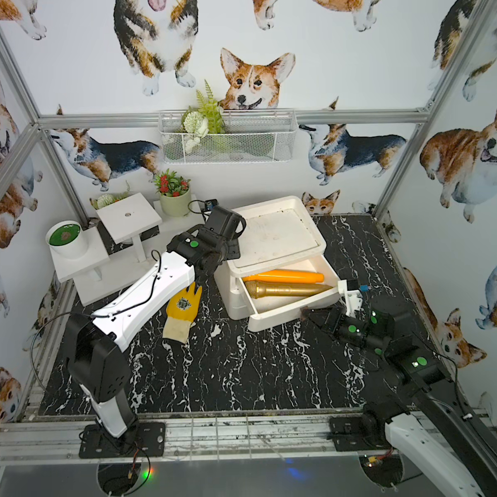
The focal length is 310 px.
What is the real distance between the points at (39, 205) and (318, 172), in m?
0.94
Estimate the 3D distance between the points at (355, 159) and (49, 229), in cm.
102.0
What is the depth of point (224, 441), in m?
0.76
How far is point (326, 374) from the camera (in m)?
0.86
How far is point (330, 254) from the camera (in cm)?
113.4
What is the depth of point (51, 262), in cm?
91.8
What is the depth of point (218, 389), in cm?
83.1
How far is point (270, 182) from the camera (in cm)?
117.0
